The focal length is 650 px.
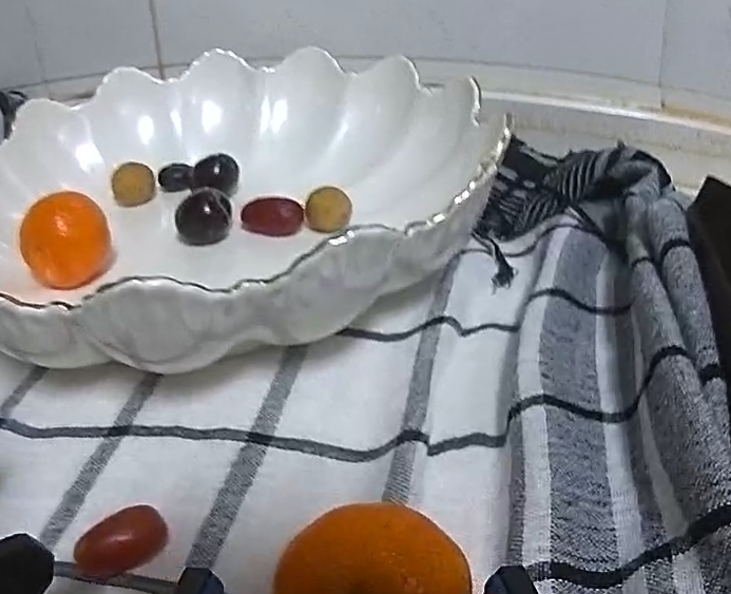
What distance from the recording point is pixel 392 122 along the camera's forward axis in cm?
36.3

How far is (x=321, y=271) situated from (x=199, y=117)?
248 millimetres

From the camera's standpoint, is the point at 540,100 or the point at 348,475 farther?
the point at 540,100

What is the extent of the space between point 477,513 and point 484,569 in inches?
0.84

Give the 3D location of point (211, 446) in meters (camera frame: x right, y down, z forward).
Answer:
(-0.052, 0.050, 0.212)

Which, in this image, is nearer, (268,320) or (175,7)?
(268,320)

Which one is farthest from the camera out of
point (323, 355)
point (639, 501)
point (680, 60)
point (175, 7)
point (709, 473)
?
point (175, 7)

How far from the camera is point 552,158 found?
1.192 feet

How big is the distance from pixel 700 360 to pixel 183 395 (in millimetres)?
181

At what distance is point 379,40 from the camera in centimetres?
40.3

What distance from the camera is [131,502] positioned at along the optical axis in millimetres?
193

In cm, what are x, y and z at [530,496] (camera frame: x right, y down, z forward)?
(4.7, 5.5, 17.2)

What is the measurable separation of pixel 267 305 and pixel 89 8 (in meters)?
0.357

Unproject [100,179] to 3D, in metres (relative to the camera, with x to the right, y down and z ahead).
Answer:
(-0.156, -0.074, 0.363)

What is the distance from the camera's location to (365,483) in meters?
0.197

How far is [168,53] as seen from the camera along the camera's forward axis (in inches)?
16.93

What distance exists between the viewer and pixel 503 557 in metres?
0.166

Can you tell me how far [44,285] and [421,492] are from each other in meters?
0.206

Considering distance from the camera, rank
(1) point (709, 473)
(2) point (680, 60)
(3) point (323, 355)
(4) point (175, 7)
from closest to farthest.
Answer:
(1) point (709, 473), (3) point (323, 355), (2) point (680, 60), (4) point (175, 7)

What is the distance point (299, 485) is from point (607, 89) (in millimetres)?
326

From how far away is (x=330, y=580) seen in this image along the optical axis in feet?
0.436

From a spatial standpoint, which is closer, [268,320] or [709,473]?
[709,473]

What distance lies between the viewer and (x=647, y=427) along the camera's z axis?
0.187m
